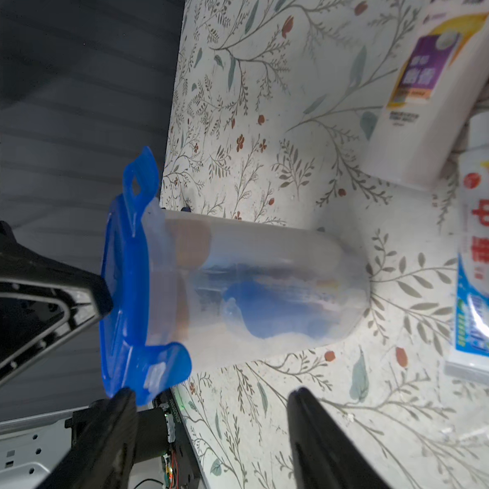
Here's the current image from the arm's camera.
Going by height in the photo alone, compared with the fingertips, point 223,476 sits lower.
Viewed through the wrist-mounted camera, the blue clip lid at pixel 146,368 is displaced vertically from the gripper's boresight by 0.004 m up.
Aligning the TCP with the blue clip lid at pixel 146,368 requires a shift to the left.
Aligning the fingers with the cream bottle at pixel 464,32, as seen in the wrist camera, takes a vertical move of 0.110 m up.
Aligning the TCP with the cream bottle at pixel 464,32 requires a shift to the right.
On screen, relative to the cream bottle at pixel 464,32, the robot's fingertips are lower.
